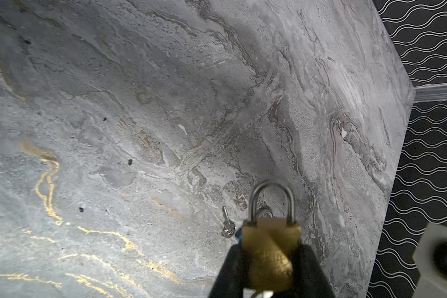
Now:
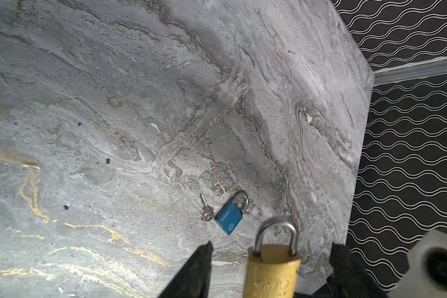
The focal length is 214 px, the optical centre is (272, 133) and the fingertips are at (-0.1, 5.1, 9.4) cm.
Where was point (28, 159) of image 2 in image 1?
[47, 153]
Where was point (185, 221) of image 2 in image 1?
[203, 235]
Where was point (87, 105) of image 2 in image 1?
[114, 99]
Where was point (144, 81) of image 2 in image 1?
[176, 79]
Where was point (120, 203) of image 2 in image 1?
[138, 210]
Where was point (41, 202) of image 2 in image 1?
[56, 202]
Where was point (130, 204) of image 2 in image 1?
[149, 211]
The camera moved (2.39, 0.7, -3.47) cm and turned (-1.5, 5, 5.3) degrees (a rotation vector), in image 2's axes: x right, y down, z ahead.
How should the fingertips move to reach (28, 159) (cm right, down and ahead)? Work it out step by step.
In image 1: (47, 153)
Lens distortion: small
With the camera's turn undone = (47, 153) rotated by (1.5, -5, -5.3) degrees = (8, 173)
Disparity in x = 8 - 28 = -20 px
Pixels from centre = 8 - 272 = -264 px
Depth = (focal length * move right - pixels from centre * move ahead) / disparity = (214 * 2.39 - (-264) * (-3.47)) / (-20) = (511.46 - 916.08) / (-20) = -404.62 / (-20) = 20.2 cm
Right of the camera ~ -23.1 cm
Down from the camera ~ 2.3 cm
From the fingertips = (right, down, depth) - fingertips = (-23.1, 2.3, 20.2) - (-0.1, 5.1, 9.4) = (-23.0, -2.8, 10.8) cm
Between the fingers? no
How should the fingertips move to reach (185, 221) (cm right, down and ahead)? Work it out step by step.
In image 1: (203, 235)
Lens distortion: small
With the camera's turn undone = (203, 235) rotated by (1.5, -5, -5.3) degrees = (193, 238)
Disparity in y = 238 - 221 = 17 px
Pixels from centre = 238 - 133 = 105 px
Depth = (focal length * move down - pixels from centre * move ahead) / disparity = (214 * 0.7 - 105 * (-3.47)) / 17 = (149.8 - (-364.35)) / 17 = 514.15 / 17 = 30.2 cm
Right of the camera ~ -12.4 cm
Down from the camera ~ 11.6 cm
From the fingertips = (right, down, depth) - fingertips = (-12.4, 11.6, 30.2) - (-0.1, 5.1, 9.4) = (-12.3, 6.5, 20.8) cm
Between the fingers? no
